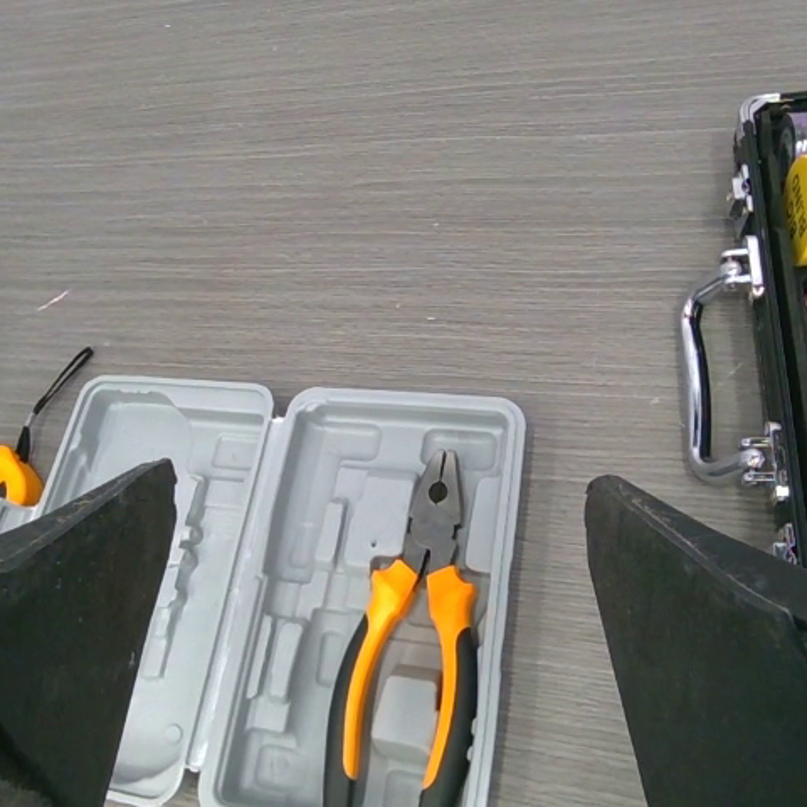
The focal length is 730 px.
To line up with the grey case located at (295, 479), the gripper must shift left.
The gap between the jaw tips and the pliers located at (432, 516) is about 18.8 cm.
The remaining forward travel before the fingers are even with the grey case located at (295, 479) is 12.4 cm.
